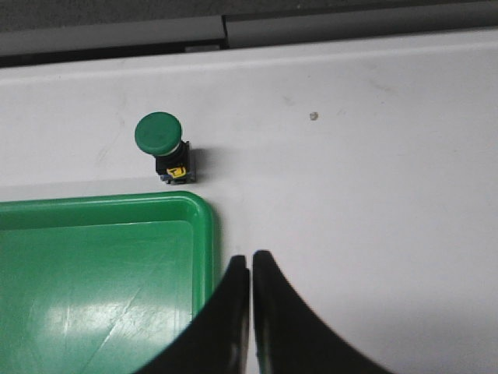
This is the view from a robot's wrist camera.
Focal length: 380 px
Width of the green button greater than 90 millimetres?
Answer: no
